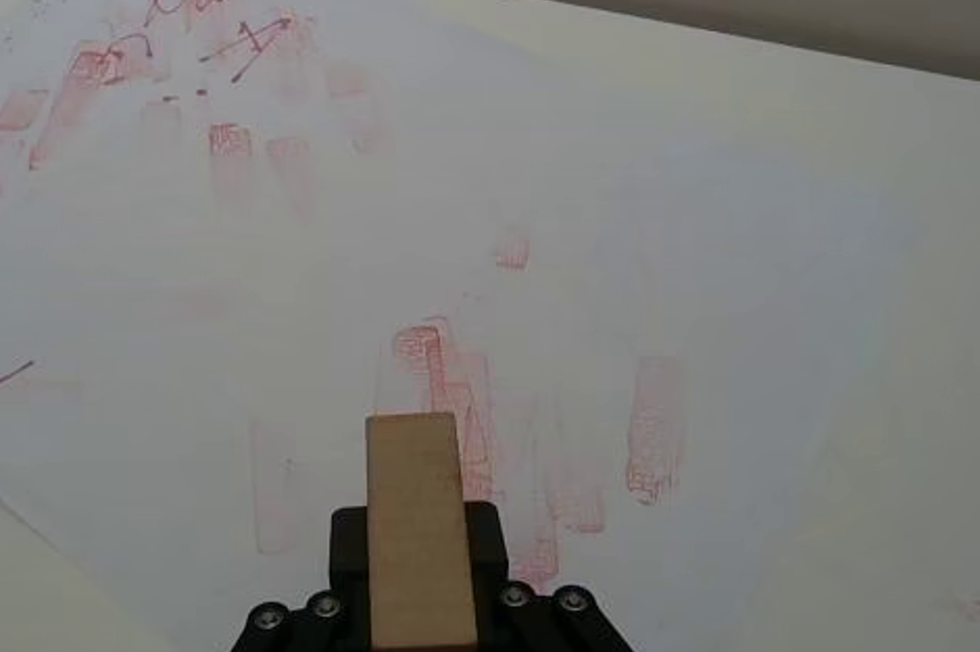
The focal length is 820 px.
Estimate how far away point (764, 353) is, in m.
0.206
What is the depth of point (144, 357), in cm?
20.5
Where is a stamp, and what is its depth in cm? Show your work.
Location: (413, 534)
Opposite edges: (368, 553), (470, 548)
Size in pixels = √((470 − 368)² + (553 − 548)²) = 102 px
Real size ≈ 1.8 cm
Depth = focal length × real size / size in pixels = 820 × 1.8 / 102 = 14.5 cm
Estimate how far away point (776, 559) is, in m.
0.180
